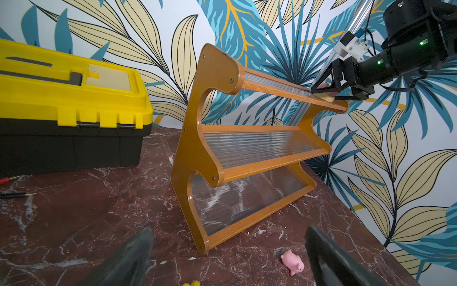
Range to the pink toy in metres? Roughly is fine.
0.35 m
The gripper needs to line up with the pink toy; what side-to-side move does that take in metres? Roughly is fine.
0.14 m right
What vertical jog, in the end effector's frame, puts the fingertips in line with the pink toy in metres? Roughly is fine.
0.28 m down
